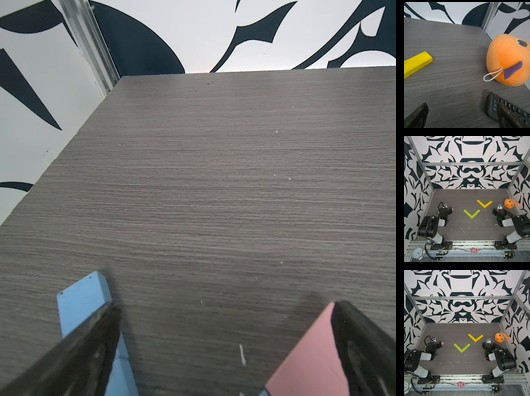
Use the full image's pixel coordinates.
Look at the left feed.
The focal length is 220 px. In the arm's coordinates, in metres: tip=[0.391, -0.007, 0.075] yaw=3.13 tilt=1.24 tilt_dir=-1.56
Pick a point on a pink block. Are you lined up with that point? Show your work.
Pink block: pixel (310, 353)
Going straight down, the gripper lands at: (228, 347)
Gap right in the image ~ 0.048 m
Gap up in the image ~ -0.004 m
Image right, in the arm's axes = (cos(yaw), sin(yaw)) = (cos(3.13), sin(3.13)) = (-1.000, 0.012)
Image up, in the arm's axes = (-sin(yaw), cos(yaw)) = (-0.012, -1.000)
Move = gap right * image right + gap up * image up = 0.048 * (-1.000, 0.012) + (-0.004) * (-0.012, -1.000) = (-0.048, 0.005) m
Goal = tip + move = (0.391, -0.007) + (-0.048, 0.005) = (0.343, -0.002) m
Distance to move = sqrt((-0.048)**2 + 0.005**2) = 0.048 m
Lined up (within 0.02 m)? 0.048 >= 0.02, so no
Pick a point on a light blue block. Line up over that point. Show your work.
Light blue block: pixel (82, 301)
Going straight down, the gripper lands at: (228, 347)
Gap right in the image ~ -0.097 m
Gap up in the image ~ 0.023 m
Image right, in the arm's axes = (cos(yaw), sin(yaw)) = (cos(3.13), sin(3.13)) = (-1.000, 0.012)
Image up, in the arm's axes = (-sin(yaw), cos(yaw)) = (-0.012, -1.000)
Move = gap right * image right + gap up * image up = -0.097 * (-1.000, 0.012) + 0.023 * (-0.012, -1.000) = (0.097, -0.024) m
Goal = tip + move = (0.391, -0.007) + (0.097, -0.024) = (0.488, -0.031) m
Distance to move = sqrt(0.097**2 + (-0.024)**2) = 0.100 m
Already lined up (within 0.02 m)? 0.100 >= 0.02, so no
